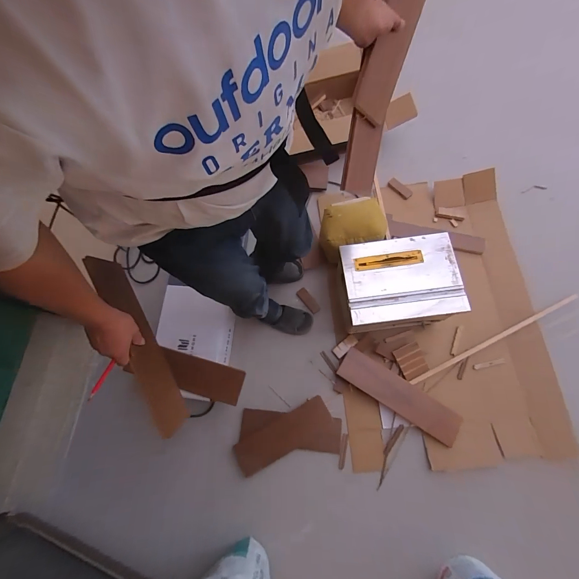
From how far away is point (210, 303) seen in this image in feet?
4.162

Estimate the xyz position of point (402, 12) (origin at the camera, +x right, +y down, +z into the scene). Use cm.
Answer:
(26.5, -64.9, 71.3)

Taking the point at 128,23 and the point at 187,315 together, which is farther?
the point at 187,315

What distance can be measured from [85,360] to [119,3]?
157.7cm

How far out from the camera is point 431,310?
1.069 m

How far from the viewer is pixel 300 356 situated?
1.350m

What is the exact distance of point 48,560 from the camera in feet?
3.761

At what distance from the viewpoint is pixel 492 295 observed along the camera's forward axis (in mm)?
1322

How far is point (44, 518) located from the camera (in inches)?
45.50

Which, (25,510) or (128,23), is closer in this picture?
(128,23)

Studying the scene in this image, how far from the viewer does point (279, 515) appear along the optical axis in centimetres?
140.2

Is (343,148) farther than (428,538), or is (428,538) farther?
(428,538)

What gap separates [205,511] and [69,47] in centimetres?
166.6

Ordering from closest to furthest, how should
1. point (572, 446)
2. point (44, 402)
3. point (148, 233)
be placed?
point (148, 233) < point (572, 446) < point (44, 402)

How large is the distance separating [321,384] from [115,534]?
1.007m

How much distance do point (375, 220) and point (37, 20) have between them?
123.1 centimetres

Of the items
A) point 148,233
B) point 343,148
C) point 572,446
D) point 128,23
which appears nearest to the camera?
point 128,23

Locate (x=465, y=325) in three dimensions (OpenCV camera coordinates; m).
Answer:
(0.760, 0.156, 1.316)

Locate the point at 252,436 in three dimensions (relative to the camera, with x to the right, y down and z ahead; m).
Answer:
(-0.149, 0.596, 1.234)

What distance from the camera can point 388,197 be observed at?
5.059 feet

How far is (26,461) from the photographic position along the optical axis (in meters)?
1.231

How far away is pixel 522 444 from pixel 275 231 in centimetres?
126.0

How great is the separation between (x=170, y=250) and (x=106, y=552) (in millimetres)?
1319
